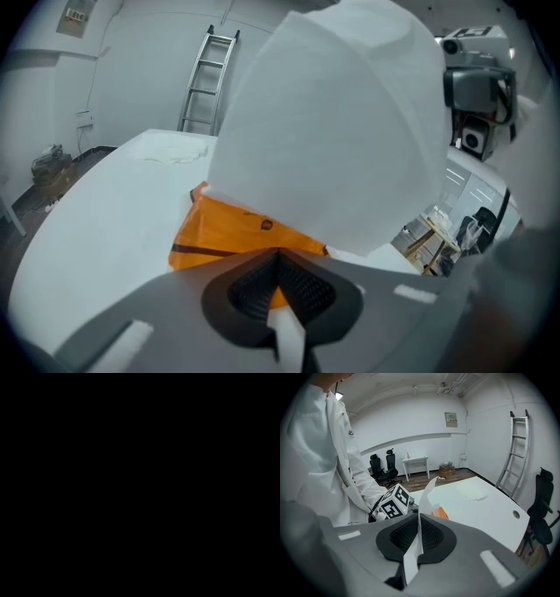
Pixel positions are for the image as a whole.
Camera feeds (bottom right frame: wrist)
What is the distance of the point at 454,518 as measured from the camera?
279mm

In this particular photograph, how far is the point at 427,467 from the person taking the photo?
1.862 metres

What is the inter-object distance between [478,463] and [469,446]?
2.211ft

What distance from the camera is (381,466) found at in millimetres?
2201

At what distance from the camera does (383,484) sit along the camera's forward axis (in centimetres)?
219.4

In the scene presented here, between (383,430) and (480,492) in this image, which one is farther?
(383,430)

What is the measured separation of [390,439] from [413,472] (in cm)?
136.5

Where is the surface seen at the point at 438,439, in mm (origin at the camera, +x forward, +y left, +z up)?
(1852, -552, 1438)

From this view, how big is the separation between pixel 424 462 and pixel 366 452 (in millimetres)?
2240

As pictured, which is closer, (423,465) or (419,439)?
(419,439)

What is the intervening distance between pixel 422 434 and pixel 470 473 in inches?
81.86

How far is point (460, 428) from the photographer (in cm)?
155.7

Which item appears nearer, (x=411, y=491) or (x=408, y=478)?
(x=411, y=491)

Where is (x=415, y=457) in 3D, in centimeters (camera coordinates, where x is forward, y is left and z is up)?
(180.2, 16.5, 74.6)

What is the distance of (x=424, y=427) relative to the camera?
1.597 m

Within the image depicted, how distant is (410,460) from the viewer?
1.731m

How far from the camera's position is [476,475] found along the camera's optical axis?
179.5 cm
